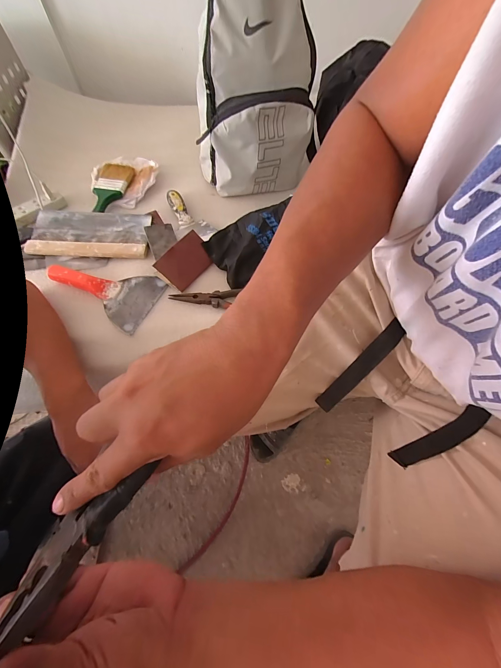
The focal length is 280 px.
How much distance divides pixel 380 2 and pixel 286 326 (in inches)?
53.70

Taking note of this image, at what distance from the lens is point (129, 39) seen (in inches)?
35.13

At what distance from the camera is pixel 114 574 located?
0.733 feet

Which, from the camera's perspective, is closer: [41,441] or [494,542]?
[494,542]

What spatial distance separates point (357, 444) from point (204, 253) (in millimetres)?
738

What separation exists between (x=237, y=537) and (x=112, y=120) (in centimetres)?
127.0

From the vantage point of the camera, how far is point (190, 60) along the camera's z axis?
92.7 cm

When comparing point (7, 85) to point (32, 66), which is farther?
point (32, 66)

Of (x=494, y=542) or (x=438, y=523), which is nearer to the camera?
(x=494, y=542)

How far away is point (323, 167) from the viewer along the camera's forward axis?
0.22 metres

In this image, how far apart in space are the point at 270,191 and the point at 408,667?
79.0 cm

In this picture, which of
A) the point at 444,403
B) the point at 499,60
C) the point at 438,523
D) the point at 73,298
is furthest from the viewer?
the point at 73,298

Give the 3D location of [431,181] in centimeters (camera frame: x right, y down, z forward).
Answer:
(12.2, -10.3, 19.0)

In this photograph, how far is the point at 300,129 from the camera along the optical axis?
584 millimetres

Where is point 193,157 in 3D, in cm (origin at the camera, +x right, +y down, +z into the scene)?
(-16.1, -49.7, 78.9)

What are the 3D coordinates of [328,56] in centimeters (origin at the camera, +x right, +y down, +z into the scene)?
(29.1, -103.5, 104.2)

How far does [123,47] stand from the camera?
0.92 metres

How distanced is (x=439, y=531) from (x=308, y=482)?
61.1cm

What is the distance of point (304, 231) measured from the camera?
20.5 cm

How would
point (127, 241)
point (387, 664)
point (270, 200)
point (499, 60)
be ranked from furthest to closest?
point (270, 200)
point (127, 241)
point (387, 664)
point (499, 60)

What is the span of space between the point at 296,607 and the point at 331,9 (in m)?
1.41

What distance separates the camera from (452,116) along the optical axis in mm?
152

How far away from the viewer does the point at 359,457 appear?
867 mm
